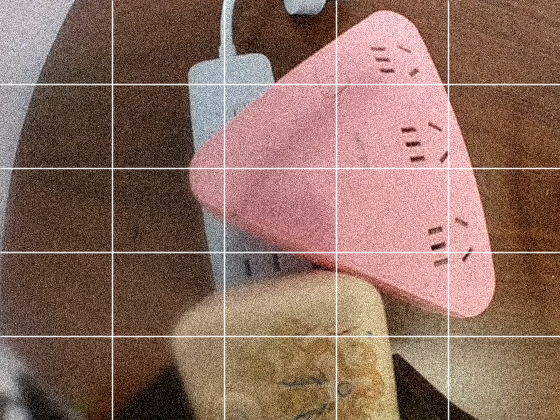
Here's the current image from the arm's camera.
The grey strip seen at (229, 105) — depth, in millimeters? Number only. 133
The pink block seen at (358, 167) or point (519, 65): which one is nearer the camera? pink block seen at (358, 167)
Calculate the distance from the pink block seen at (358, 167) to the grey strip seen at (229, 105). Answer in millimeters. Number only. 71
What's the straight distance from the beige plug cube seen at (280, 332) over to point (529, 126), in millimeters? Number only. 173
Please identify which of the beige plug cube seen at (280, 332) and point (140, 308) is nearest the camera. beige plug cube seen at (280, 332)
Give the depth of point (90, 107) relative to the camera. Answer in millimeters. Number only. 208
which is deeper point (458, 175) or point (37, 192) point (37, 192)
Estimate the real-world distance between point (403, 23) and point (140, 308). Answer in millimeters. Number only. 236
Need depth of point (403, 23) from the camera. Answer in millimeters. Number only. 120
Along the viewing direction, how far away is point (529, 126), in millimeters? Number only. 126
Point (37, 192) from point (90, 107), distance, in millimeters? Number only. 108
